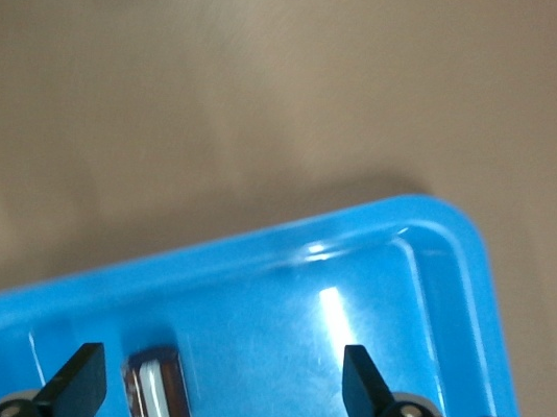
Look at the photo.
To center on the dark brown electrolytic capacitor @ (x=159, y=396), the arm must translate left.
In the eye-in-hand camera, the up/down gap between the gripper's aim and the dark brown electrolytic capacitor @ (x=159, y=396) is 1.4 inches down.
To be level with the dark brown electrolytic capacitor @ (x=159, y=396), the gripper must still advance 1.5 inches.
